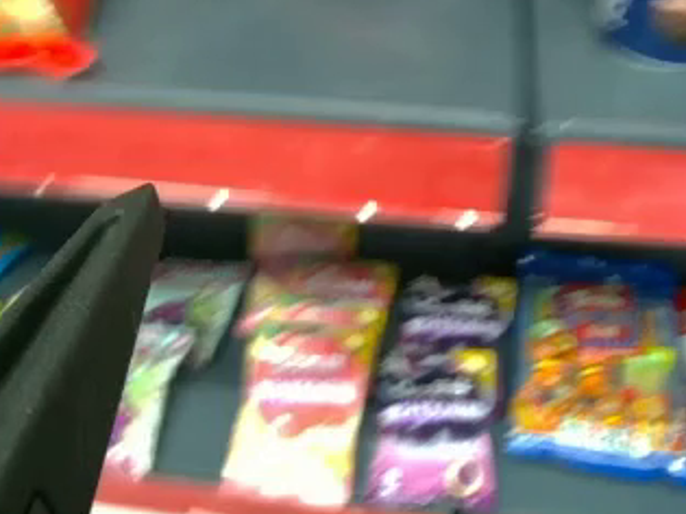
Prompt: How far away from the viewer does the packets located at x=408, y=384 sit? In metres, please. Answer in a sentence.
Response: Looking through the camera, the packets located at x=408, y=384 is about 0.684 m away.

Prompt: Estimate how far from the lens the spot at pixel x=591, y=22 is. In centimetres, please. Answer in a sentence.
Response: The distance from the camera to the spot at pixel x=591, y=22 is 38.3 cm.

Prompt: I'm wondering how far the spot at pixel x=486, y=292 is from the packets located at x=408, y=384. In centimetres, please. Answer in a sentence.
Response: The spot at pixel x=486, y=292 lies at a distance from the packets located at x=408, y=384 of about 12.8 cm.

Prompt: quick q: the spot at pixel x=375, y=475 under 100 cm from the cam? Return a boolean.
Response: true

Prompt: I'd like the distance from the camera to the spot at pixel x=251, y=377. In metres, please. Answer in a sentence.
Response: Looking through the camera, the spot at pixel x=251, y=377 is about 0.685 m away.

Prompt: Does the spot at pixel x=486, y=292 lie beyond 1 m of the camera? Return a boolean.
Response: false

